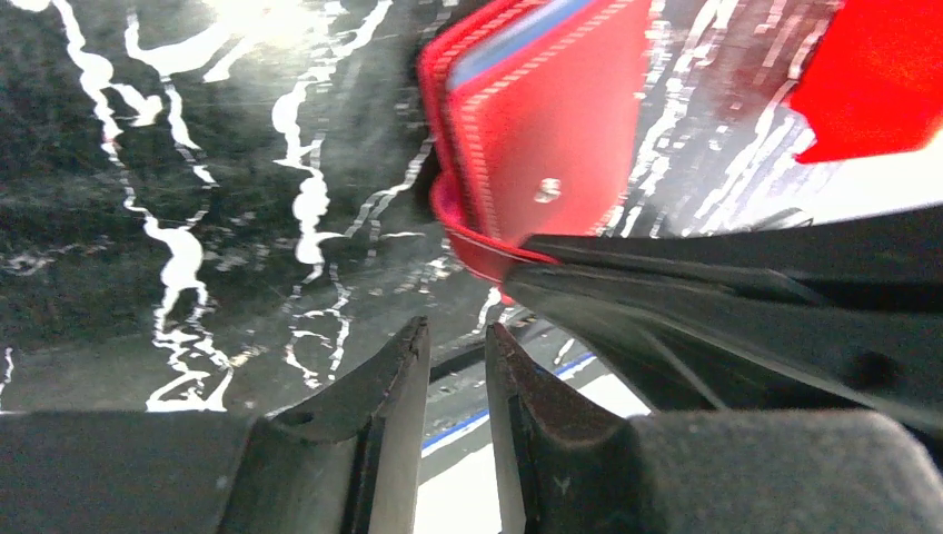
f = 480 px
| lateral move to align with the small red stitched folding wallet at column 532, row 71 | right: 1.9 centimeters |
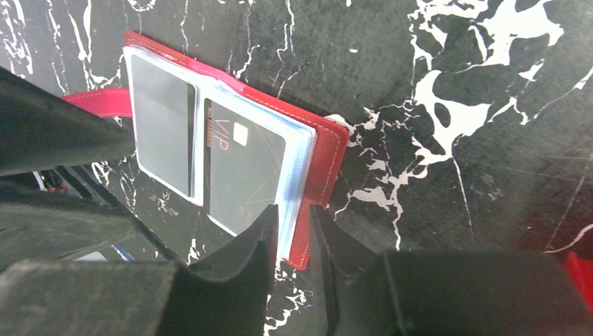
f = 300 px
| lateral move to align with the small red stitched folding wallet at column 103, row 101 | left: 13.4 centimeters |
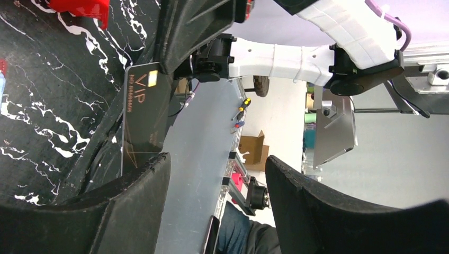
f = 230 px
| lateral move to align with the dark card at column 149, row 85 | left: 4.2 centimeters |
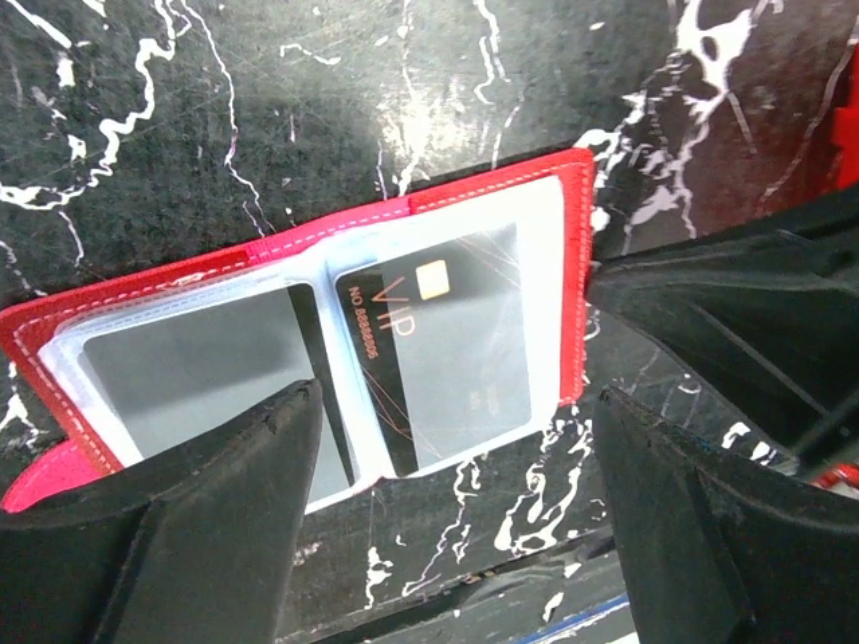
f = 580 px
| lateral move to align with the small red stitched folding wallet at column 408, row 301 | left: 1.3 centimeters |
